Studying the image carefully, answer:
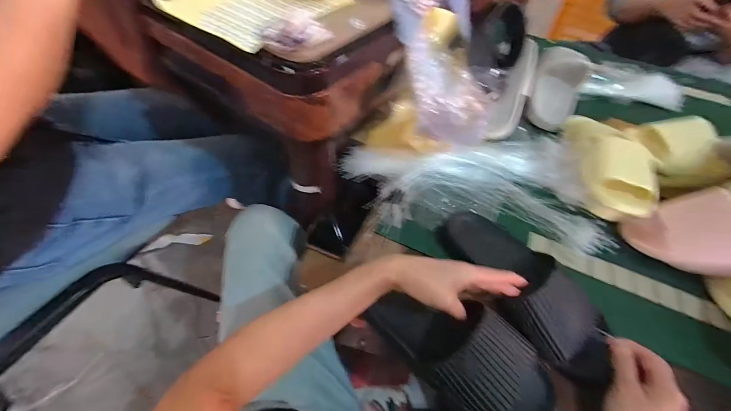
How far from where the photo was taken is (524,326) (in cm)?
38.8

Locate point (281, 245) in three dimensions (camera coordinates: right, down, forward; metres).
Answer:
(-0.133, 0.064, 0.487)

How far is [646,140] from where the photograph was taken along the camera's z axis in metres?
0.577

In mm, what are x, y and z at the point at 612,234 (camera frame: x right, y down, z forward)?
(403, 47, 503)

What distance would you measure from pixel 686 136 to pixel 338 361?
0.774m

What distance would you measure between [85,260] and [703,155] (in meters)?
1.034

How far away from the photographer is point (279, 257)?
47.2 centimetres

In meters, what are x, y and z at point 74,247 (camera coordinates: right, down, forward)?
(-0.418, 0.061, 0.443)

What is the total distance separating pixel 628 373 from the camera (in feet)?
1.109

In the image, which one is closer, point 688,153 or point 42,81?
point 42,81

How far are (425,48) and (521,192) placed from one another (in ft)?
1.036

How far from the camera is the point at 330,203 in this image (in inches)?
21.82

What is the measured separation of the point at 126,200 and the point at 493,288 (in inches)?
21.38

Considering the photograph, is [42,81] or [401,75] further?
[401,75]

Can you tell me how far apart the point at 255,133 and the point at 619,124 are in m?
0.773

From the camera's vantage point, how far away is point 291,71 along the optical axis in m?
0.318

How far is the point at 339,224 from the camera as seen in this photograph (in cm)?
57.3

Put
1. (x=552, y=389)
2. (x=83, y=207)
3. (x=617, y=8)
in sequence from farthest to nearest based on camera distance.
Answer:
(x=617, y=8) > (x=83, y=207) > (x=552, y=389)

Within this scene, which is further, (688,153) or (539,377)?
(688,153)

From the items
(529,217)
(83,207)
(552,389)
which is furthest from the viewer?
(529,217)

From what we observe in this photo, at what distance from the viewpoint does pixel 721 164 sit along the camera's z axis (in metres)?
0.522

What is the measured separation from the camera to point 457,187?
1.804 ft

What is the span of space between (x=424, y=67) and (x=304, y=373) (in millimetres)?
441
